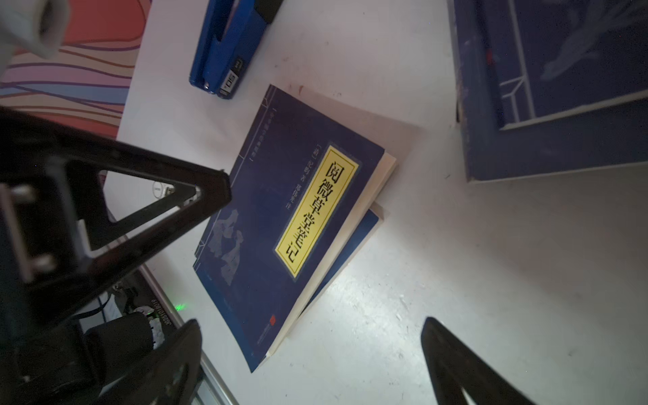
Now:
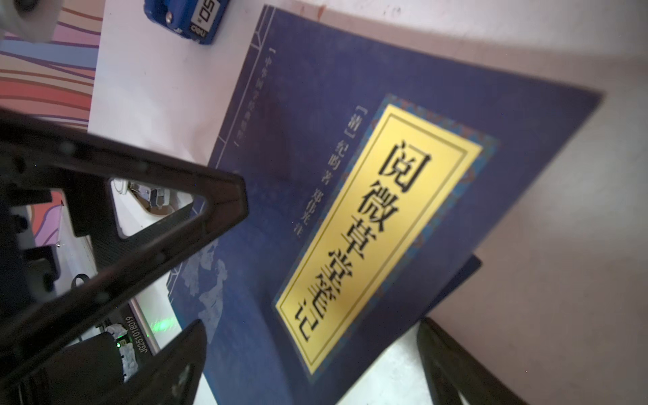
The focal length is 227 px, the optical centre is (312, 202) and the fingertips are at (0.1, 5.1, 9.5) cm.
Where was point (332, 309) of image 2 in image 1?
[305, 242]
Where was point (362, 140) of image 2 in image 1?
[319, 160]
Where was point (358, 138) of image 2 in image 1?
[317, 159]
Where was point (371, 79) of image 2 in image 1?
[323, 132]
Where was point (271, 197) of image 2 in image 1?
[272, 189]
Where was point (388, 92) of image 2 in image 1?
[329, 139]
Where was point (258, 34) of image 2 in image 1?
[266, 100]
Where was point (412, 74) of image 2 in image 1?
[339, 133]
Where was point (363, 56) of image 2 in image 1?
[320, 121]
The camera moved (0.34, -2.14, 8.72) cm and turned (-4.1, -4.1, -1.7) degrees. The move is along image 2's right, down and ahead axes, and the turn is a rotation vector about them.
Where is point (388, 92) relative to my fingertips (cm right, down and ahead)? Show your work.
Same point in image 1: (329, 139)
Lens distortion: small, but non-square pixels can throw off triangulation
Depth by eye ≈ 8.9 cm
Right of the camera ≈ 3.0 cm
Down from the camera ≈ -4.0 cm
From the fingertips = (right, down, depth) - fingertips = (3.0, -4.0, 8.9) - (0.1, 5.1, 9.5) = (2.9, -9.1, -0.6) cm
If I closed now, would that point be between the fingertips? no
